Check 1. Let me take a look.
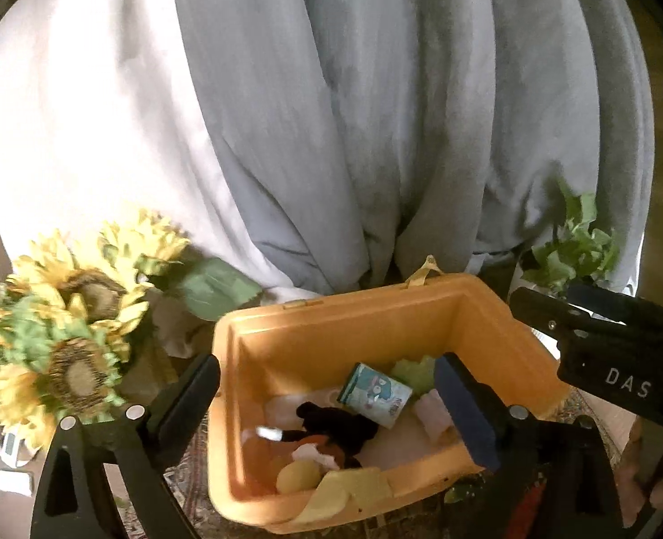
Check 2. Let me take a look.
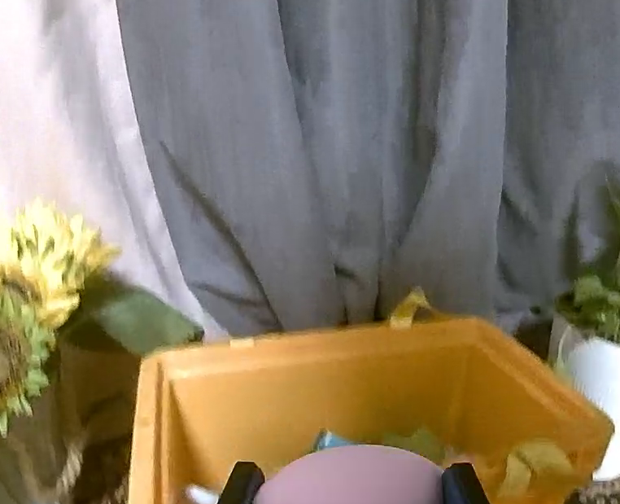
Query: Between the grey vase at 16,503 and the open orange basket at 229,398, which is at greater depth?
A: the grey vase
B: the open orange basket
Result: B
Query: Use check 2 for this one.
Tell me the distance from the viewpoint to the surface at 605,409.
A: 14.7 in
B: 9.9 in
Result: A
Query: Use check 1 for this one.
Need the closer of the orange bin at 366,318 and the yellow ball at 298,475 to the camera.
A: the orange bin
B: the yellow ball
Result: B
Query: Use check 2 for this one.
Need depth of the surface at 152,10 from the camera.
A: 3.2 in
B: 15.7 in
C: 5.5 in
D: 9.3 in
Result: B
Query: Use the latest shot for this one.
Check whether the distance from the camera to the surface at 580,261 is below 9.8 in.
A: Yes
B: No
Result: B
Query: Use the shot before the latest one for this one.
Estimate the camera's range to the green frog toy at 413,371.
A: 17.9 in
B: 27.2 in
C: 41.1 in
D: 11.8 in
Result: D
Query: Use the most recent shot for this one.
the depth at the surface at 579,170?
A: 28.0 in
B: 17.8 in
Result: B
